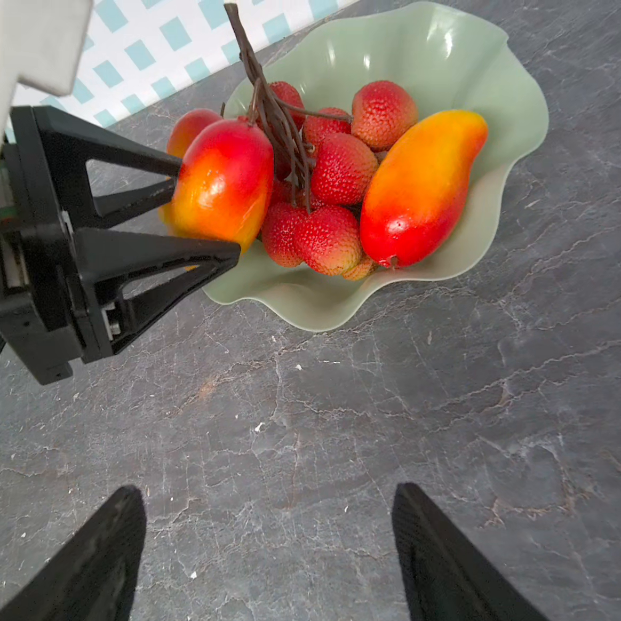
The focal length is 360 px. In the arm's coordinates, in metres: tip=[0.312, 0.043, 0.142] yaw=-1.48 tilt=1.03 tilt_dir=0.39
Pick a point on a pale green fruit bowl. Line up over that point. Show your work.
Pale green fruit bowl: at (424, 45)
Going straight down, the gripper lands at: (370, 510)
Error right in the picture ≈ 0.085 m
Error up in the picture ≈ 0.256 m
Picture right, in the arm's axes = (cos(yaw), sin(yaw)) = (cos(-1.48), sin(-1.48)) = (0.091, -0.996)
Picture up, in the arm's axes = (-sin(yaw), cos(yaw)) = (0.996, 0.091)
Move = error right × picture right + error up × picture up = 0.085 × (0.091, -0.996) + 0.256 × (0.996, 0.091) = (0.263, -0.061) m
Goal = tip + move = (0.312, 0.043) + (0.263, -0.061) = (0.575, -0.018) m
Distance to move = √(0.263² + (-0.061)²) = 0.270 m
Lined up before the move (within 0.02 m)? 0.270 ≥ 0.02, so no
